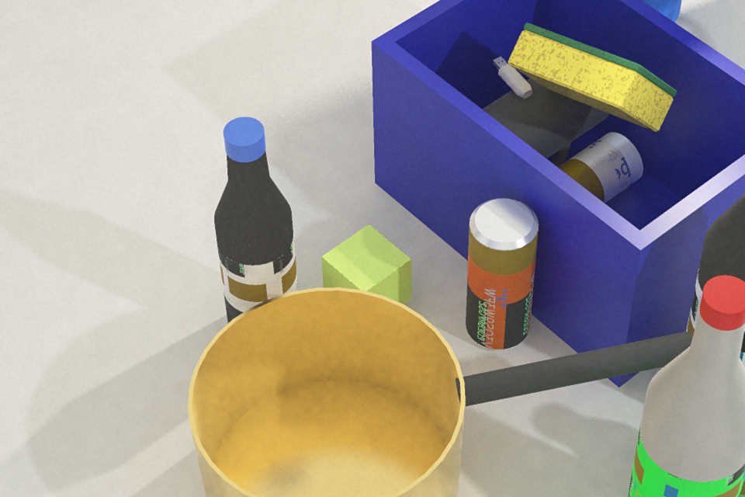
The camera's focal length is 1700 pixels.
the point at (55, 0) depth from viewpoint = 1.7 m.
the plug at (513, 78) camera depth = 1.4 m.
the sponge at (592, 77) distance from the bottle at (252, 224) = 0.3 m.
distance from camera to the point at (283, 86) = 1.6 m.
